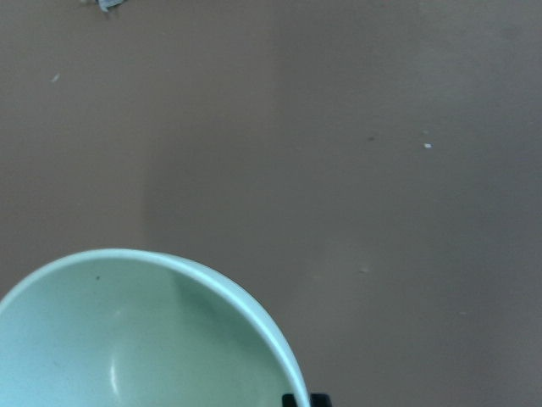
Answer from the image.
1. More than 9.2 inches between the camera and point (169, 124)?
Yes.
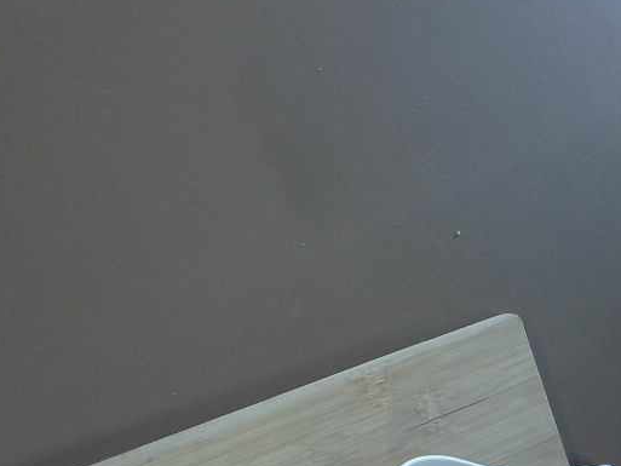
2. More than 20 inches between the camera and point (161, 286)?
No.
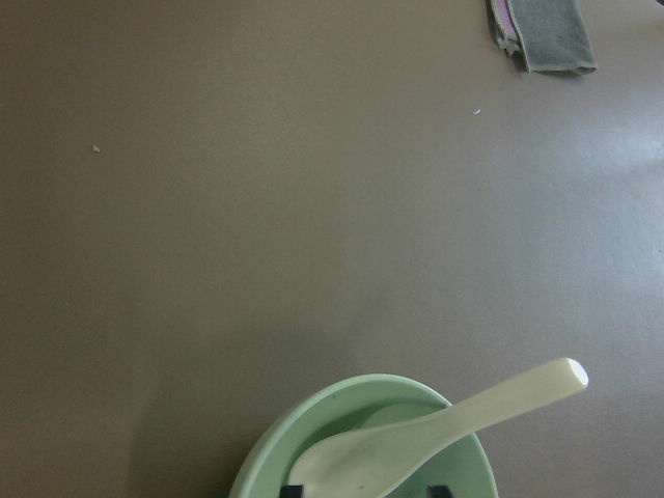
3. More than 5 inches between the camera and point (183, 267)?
Yes.
